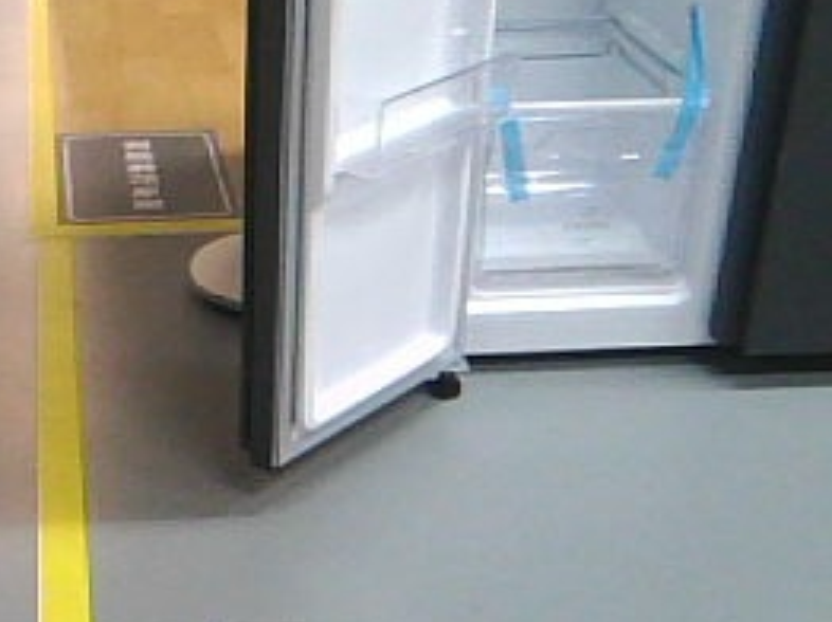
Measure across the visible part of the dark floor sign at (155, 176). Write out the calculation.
Actual span ≈ 27.9 cm
Edge pixels: (66, 179), (224, 174)
Span in the image = sqrt((224 - 66)^2 + (179 - 174)^2) = 158 px
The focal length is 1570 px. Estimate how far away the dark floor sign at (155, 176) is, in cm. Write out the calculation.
Distance = focal length * actual span / span in the image = 1570 * 27.9 / 158 = 277.2 cm
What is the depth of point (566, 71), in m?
2.308
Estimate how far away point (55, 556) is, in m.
1.725
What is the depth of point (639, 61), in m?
2.234
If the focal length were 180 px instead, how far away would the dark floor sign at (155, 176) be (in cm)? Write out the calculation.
Distance = focal length * actual span / span in the image = 180 * 27.9 / 158 = 31.8 cm
